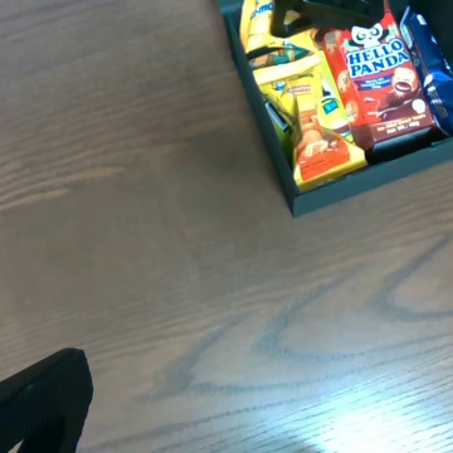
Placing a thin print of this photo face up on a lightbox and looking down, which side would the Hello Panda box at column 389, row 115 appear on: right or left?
right
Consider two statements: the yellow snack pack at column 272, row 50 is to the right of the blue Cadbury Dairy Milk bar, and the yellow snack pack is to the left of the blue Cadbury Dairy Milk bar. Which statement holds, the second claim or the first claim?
the second claim
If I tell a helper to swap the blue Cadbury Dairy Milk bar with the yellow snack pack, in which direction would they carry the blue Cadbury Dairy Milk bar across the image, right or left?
left
